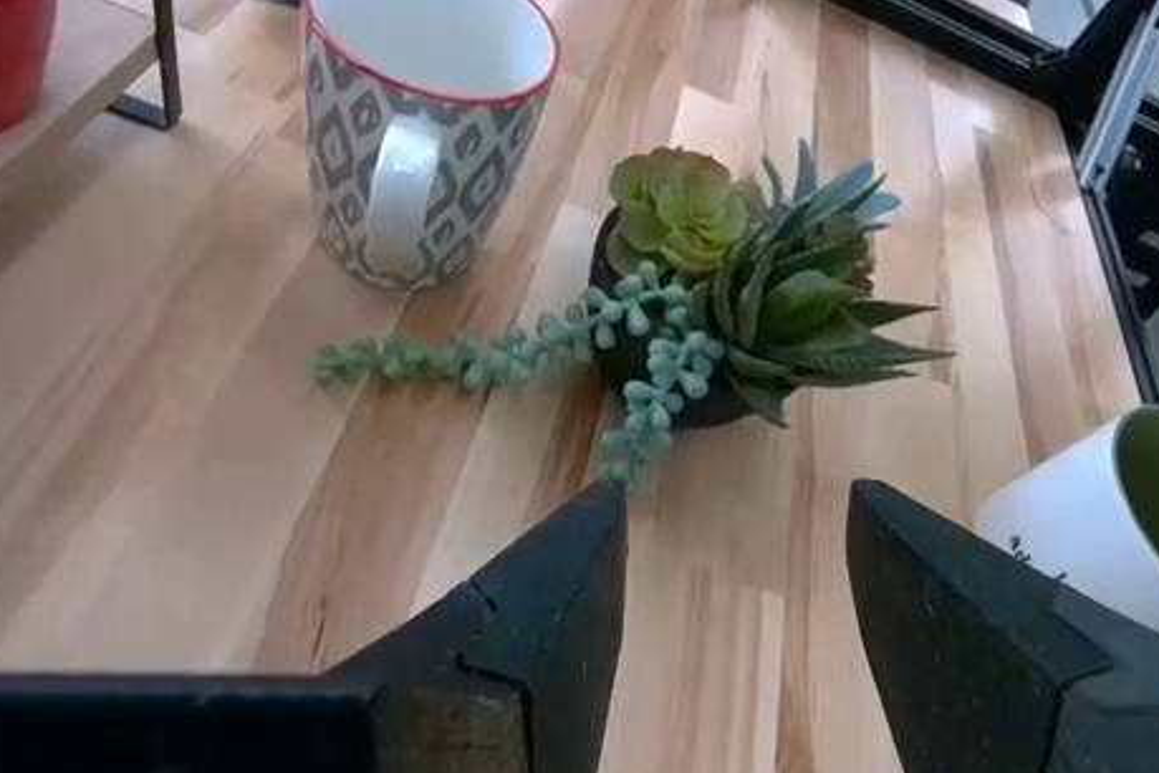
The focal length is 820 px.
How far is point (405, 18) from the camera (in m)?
0.300
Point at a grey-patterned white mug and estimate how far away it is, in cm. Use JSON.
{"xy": [430, 41], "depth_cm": 30.8}
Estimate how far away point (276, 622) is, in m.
0.245
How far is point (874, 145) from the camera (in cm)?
54.3
